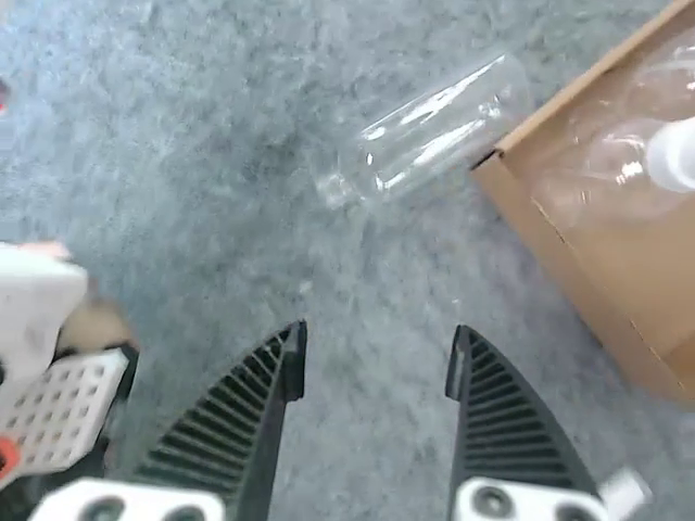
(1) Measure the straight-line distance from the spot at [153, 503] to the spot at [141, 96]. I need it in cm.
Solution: About 25.7 cm, straight-line.
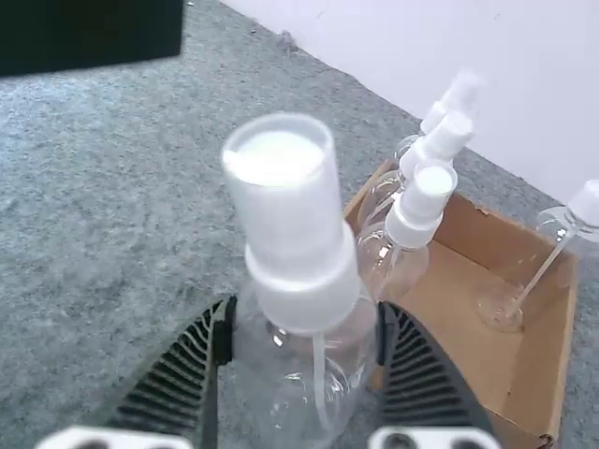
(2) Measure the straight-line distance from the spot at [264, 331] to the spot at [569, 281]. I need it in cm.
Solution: About 24.7 cm, straight-line.
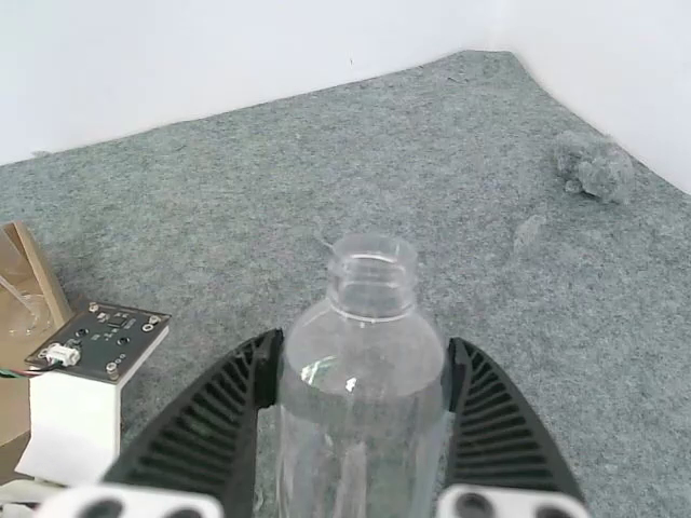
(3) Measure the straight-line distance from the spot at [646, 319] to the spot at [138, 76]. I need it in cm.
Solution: About 52.0 cm, straight-line.
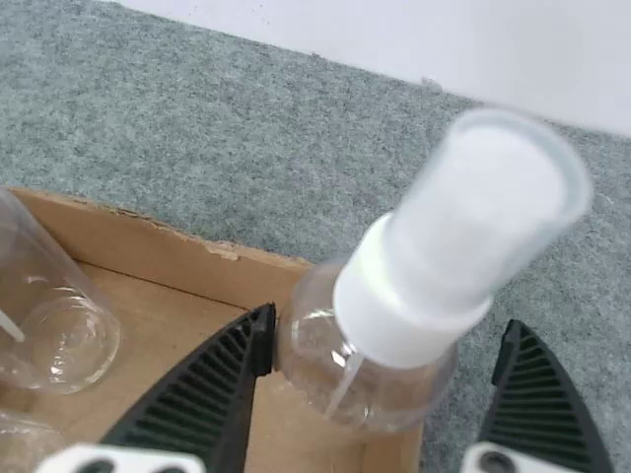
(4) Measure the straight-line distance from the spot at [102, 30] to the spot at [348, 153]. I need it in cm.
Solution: About 21.9 cm, straight-line.
